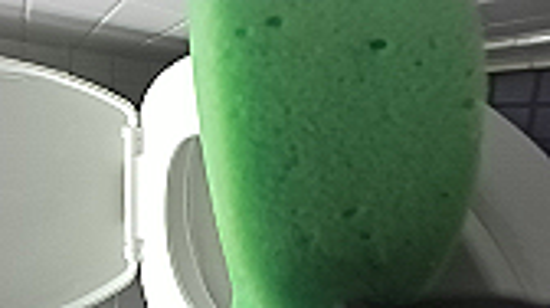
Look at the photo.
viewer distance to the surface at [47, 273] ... 42 cm
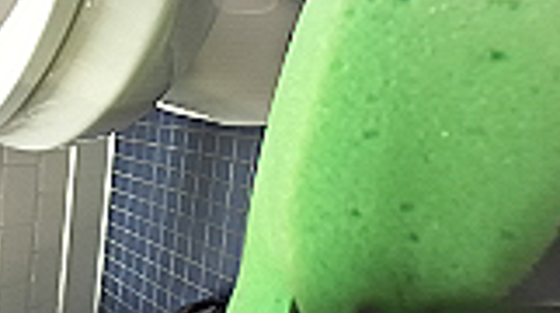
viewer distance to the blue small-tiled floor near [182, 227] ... 72 cm
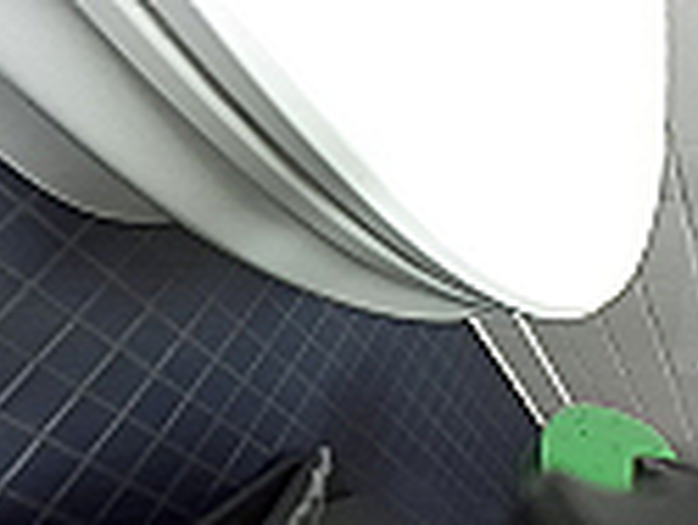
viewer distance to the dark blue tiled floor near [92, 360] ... 54 cm
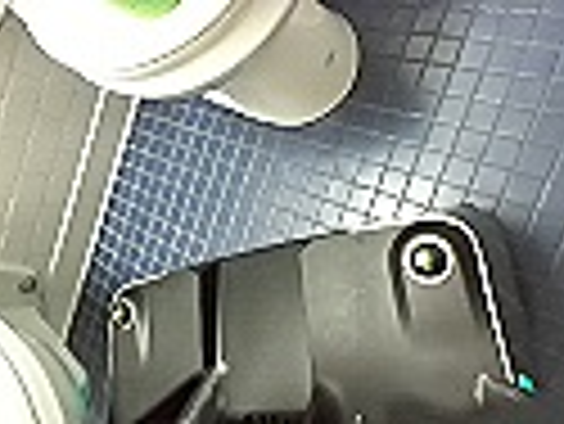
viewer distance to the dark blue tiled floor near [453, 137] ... 72 cm
